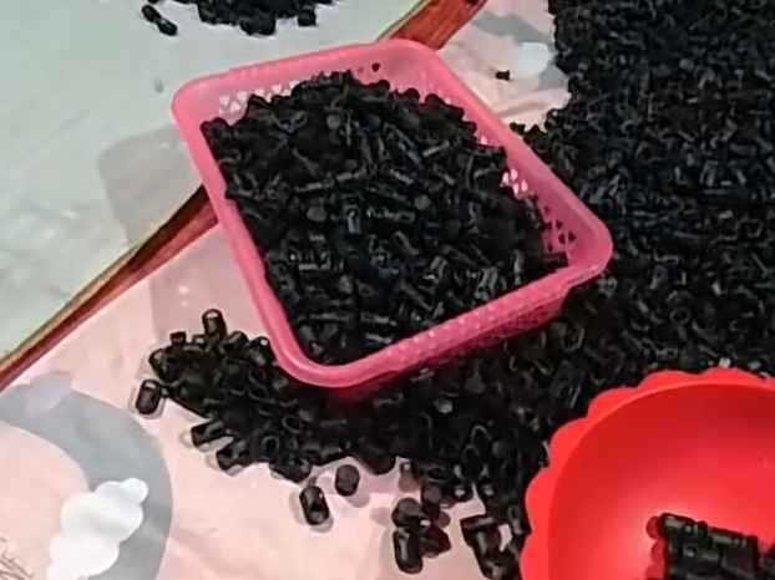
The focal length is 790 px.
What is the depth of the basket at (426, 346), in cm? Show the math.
Edge pixels: (330, 48), (458, 353)
True size: about 23.4 cm
Size in pixels = sqrt((458 - 330)^2 + (353 - 48)^2) = 331 px
Distance from the camera = focal length * true size / size in pixels = 790 * 23.4 / 331 = 55.8 cm
